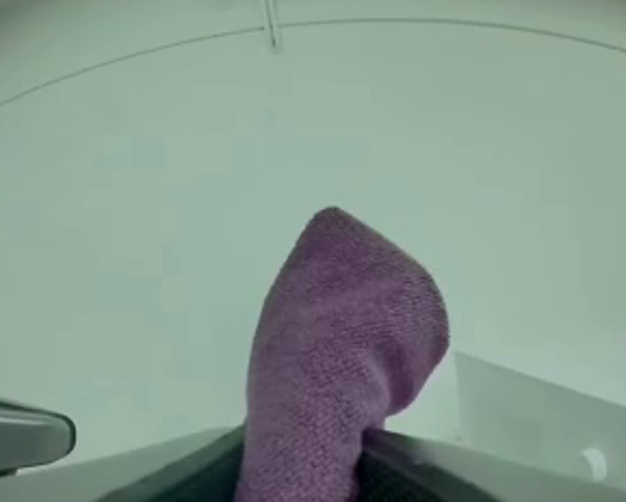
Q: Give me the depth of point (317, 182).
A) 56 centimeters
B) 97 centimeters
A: B) 97 centimeters
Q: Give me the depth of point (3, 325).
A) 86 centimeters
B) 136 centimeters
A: A) 86 centimeters
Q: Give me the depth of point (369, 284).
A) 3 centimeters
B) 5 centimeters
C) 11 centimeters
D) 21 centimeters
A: C) 11 centimeters
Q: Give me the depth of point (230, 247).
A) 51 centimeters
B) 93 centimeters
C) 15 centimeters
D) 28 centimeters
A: B) 93 centimeters
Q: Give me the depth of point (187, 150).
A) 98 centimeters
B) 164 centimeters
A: A) 98 centimeters
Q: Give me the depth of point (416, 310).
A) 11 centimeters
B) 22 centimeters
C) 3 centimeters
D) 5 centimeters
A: A) 11 centimeters
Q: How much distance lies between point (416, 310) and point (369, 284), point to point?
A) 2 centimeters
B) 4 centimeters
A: A) 2 centimeters
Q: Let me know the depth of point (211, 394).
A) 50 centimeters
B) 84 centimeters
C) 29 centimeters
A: B) 84 centimeters
